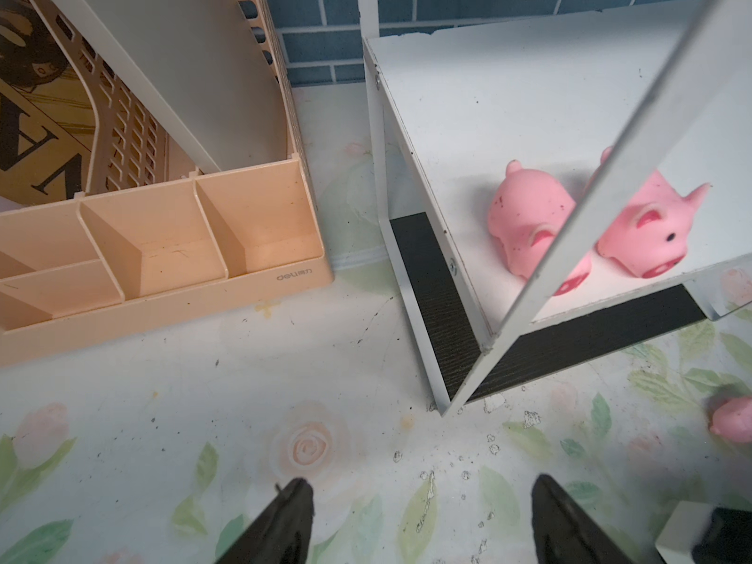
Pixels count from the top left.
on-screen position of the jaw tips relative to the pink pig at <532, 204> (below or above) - below
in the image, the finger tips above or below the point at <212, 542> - above
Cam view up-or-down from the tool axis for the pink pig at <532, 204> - up
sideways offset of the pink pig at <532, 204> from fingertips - 1.6 inches to the right
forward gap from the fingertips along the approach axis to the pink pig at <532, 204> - 2.1 inches
